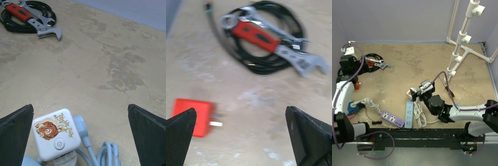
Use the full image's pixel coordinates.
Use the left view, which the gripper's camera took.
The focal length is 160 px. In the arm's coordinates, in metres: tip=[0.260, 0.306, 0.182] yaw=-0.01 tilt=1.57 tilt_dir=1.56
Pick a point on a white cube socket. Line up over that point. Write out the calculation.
White cube socket: pixel (56, 134)
Where the gripper would land: (78, 145)
Gap right in the picture ≈ -0.030 m
Gap up in the picture ≈ 0.012 m
Picture right, in the arm's axes = (cos(yaw), sin(yaw)) = (cos(-0.01), sin(-0.01)) = (1.000, -0.010)
Picture up, in the arm's axes = (-sin(yaw), cos(yaw)) = (0.010, 1.000)
Move = gap right · picture right + gap up · picture up = -0.030 · (1.000, -0.010) + 0.012 · (0.010, 1.000) = (-0.030, 0.012) m
Target = tip + move = (0.260, 0.306) + (-0.030, 0.012) = (0.230, 0.318) m
Length of the move = √((-0.030)² + 0.012²) = 0.032 m
Lined up already (within 0.02 m)? 0.032 ≥ 0.02, so no
